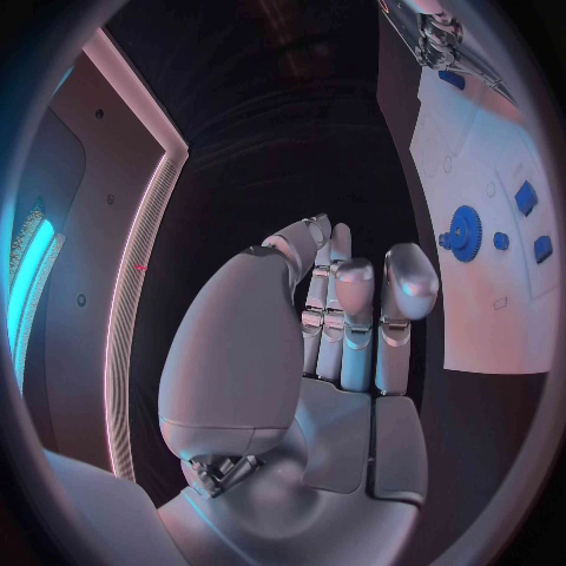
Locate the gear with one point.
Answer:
(461, 228)

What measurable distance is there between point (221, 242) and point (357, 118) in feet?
3.63

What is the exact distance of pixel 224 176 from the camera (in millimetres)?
1047

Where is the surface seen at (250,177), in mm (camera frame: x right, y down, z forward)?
(-227, -547, 942)

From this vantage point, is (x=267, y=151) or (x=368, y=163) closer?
(x=368, y=163)

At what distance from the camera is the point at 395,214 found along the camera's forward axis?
0.60 m

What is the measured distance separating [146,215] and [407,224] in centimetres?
197.8

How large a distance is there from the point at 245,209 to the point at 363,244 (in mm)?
657

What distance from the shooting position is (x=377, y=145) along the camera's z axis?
705 millimetres

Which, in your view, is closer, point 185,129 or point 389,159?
point 389,159

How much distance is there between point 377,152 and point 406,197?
0.917ft

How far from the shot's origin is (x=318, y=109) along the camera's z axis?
91.2 centimetres

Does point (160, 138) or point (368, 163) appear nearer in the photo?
point (368, 163)

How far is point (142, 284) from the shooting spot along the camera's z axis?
43.56 inches

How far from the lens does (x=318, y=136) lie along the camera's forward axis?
84.6 cm

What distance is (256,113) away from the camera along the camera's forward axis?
43.29 inches

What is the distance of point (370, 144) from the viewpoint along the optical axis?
72.0cm

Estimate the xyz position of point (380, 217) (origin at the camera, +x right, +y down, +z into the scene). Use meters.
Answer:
(0.425, -0.234, 0.624)
